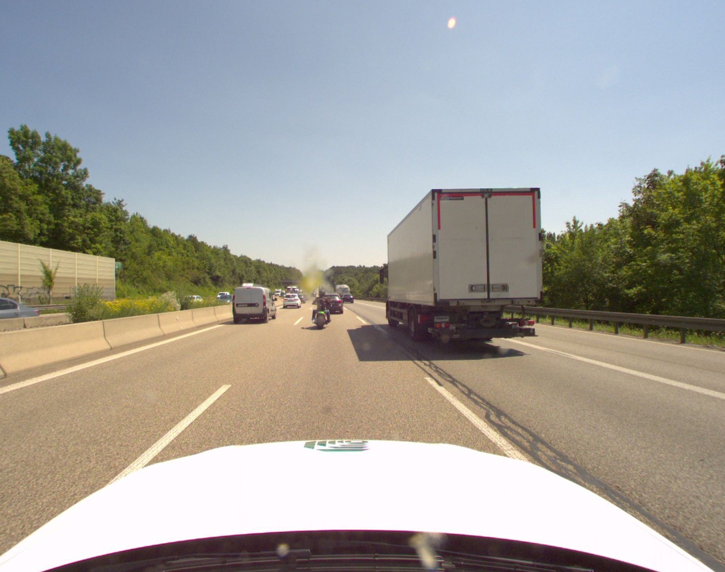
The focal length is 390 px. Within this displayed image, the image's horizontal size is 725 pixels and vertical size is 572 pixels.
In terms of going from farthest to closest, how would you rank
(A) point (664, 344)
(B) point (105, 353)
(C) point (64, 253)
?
(C) point (64, 253)
(A) point (664, 344)
(B) point (105, 353)

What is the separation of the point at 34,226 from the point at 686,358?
155ft

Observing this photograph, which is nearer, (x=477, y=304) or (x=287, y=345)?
(x=477, y=304)

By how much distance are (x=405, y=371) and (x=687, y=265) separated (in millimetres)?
17893

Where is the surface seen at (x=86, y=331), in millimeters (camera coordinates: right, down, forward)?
(-7110, 1146, 9560)

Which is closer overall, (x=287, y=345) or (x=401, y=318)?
(x=287, y=345)

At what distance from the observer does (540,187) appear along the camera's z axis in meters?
9.36

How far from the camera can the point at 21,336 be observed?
7.42 metres

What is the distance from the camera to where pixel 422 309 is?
452 inches

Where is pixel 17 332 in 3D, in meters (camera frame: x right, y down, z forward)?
(-8.05, 1.06, 8.52)

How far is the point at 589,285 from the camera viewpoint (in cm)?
2583

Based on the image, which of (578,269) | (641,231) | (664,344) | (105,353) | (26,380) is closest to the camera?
(26,380)

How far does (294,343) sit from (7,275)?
32.7 metres

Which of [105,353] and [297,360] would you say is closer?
[297,360]

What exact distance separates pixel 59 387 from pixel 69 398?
40.9 inches

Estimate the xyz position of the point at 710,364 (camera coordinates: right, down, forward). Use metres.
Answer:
(6.65, 1.51, 8.16)

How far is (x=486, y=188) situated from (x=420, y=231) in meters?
2.21

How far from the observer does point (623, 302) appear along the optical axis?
84.0ft

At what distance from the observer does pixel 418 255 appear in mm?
11130

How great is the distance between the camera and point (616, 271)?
28692mm

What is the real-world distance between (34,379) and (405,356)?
24.4ft

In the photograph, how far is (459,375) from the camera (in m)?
7.23

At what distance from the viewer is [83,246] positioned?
46.6 meters
